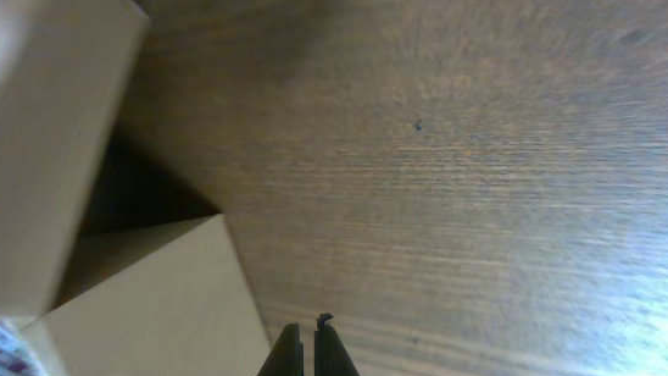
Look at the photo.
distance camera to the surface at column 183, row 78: 0.189m
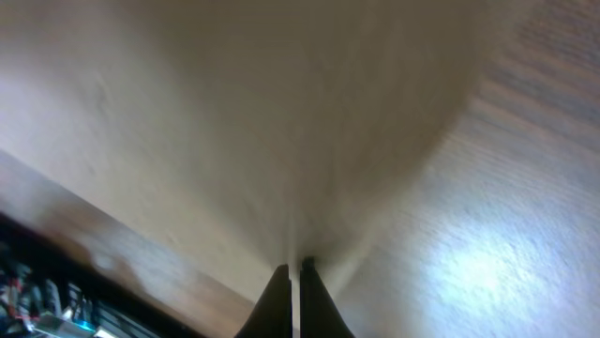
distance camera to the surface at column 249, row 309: 0.281m
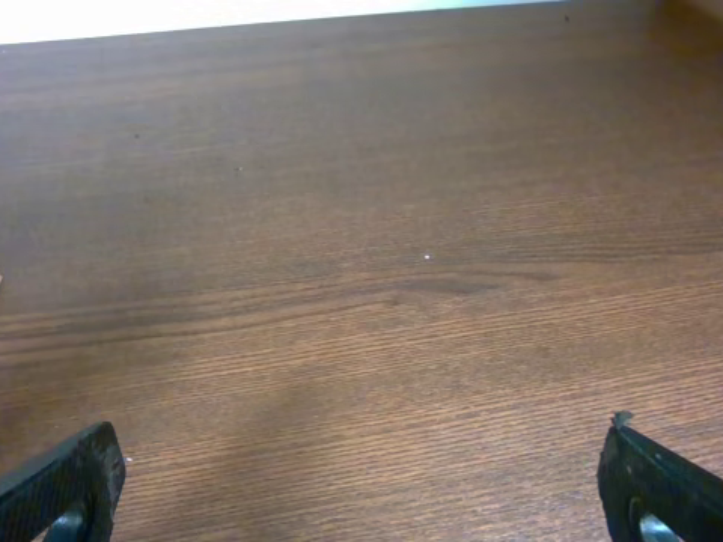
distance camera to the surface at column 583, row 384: 0.247m
